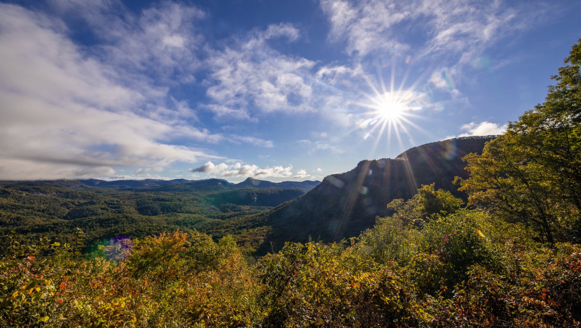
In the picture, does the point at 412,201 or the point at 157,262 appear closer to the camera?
the point at 157,262

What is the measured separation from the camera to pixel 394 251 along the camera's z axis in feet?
54.5

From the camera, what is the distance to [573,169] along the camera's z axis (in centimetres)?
1470

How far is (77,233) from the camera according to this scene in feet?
22.2

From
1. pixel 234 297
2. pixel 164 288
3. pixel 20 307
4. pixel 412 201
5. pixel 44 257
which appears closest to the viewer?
pixel 20 307

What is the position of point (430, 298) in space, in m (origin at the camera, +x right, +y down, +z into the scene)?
(5.60, 5.41, 7.73)

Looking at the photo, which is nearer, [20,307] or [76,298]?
[20,307]

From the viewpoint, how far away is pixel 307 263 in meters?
9.63

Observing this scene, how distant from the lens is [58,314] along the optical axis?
17.0 ft

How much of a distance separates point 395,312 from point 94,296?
40.6 ft

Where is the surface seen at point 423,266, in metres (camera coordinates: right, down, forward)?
(7.68, 5.89, 11.10)

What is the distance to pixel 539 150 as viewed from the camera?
55.4 feet

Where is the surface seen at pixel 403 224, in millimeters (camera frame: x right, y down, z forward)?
(20145, 10894, 34438)

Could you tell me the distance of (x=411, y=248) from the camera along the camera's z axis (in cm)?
1492

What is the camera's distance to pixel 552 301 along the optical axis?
5.92 m

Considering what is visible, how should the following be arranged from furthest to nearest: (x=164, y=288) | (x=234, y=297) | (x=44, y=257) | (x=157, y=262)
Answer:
(x=157, y=262), (x=164, y=288), (x=234, y=297), (x=44, y=257)

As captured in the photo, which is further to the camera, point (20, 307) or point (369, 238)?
point (369, 238)

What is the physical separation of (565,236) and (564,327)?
18.1 m

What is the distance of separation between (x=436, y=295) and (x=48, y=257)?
16.1 metres

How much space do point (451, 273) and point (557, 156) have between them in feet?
48.0

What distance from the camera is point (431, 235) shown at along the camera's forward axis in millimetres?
14734

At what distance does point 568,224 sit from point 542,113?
30.9ft

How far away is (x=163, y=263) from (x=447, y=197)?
4366 cm
